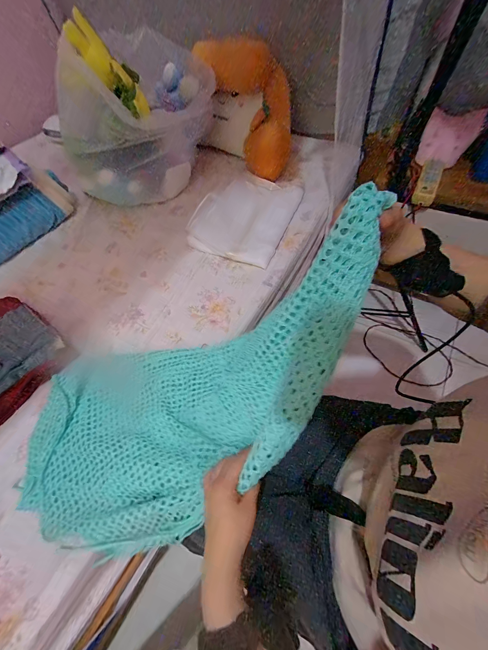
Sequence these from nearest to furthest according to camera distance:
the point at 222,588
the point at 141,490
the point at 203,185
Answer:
the point at 222,588
the point at 141,490
the point at 203,185

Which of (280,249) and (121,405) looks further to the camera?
(280,249)

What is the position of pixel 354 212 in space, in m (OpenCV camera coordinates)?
(0.101, -0.104, 0.238)

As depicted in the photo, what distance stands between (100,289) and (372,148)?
2.820ft

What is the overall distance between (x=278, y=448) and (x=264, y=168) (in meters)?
1.04

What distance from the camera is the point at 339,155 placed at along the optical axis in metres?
0.83

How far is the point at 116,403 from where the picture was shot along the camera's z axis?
1.652 feet

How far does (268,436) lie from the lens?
30.4 cm

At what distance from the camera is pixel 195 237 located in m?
0.70

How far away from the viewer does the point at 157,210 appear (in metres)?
0.84

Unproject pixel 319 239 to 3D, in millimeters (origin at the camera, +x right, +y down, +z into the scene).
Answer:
(205, -233, 706)

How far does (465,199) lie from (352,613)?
903mm

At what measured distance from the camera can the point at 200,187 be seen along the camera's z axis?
865mm

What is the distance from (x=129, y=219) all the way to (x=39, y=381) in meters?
0.53

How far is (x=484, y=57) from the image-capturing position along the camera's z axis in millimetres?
467

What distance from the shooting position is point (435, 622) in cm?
17.3

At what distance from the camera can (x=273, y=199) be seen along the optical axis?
0.78 meters

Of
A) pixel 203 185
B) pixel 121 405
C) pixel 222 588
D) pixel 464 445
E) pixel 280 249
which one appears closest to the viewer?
pixel 464 445

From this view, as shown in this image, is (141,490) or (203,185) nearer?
(141,490)

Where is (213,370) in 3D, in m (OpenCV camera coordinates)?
(-0.057, 0.085, 0.483)

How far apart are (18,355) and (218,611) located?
0.56m

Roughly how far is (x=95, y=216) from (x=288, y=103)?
0.67 m
